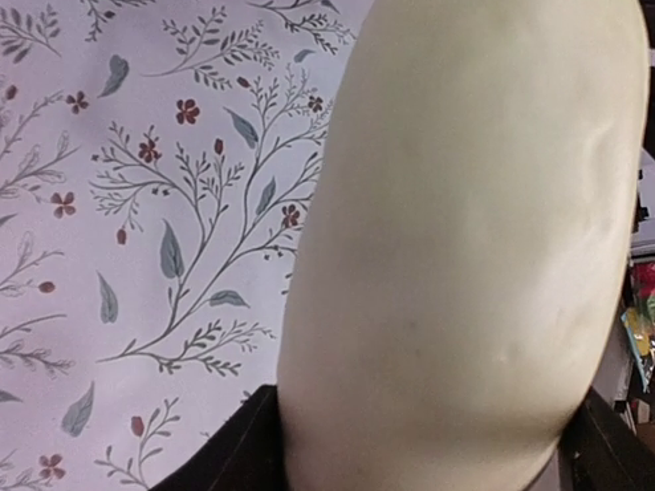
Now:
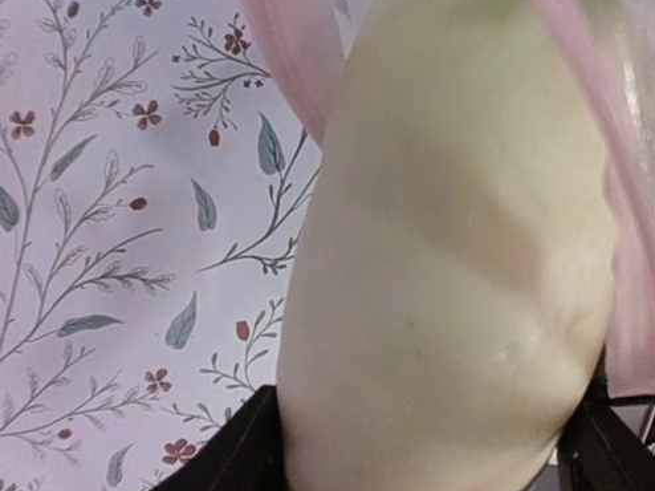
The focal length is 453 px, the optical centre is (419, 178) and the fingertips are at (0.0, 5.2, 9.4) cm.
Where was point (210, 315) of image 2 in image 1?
[106, 406]
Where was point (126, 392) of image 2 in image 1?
[19, 473]
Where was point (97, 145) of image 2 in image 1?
[15, 224]
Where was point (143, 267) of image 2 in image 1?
[46, 349]
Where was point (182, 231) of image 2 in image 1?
[85, 320]
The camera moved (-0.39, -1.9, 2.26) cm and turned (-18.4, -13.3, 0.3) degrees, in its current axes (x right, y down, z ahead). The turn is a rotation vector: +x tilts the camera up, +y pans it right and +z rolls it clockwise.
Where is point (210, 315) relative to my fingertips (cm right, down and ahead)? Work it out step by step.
Same point in image 1: (106, 406)
Lens distortion: too large to triangulate
Depth ≈ 20.6 cm
Right of the camera ≈ -10.6 cm
Down from the camera ≈ 6.9 cm
From the fingertips = (right, down, depth) - fingertips = (-10.6, 6.9, 20.6) - (0.0, 5.2, 9.4) = (-10.6, 1.7, 11.2) cm
Is that point where the fingertips would close? no
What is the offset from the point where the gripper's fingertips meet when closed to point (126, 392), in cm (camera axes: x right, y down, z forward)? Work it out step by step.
Same point in image 1: (19, 473)
Lens distortion: too large to triangulate
Depth ≈ 17.7 cm
Right of the camera ≈ -14.7 cm
Down from the camera ≈ 10.7 cm
From the fingertips = (right, down, depth) - fingertips = (-14.7, 10.7, 17.7) - (0.0, 5.2, 9.4) = (-14.7, 5.5, 8.3) cm
Is that point where the fingertips would close? no
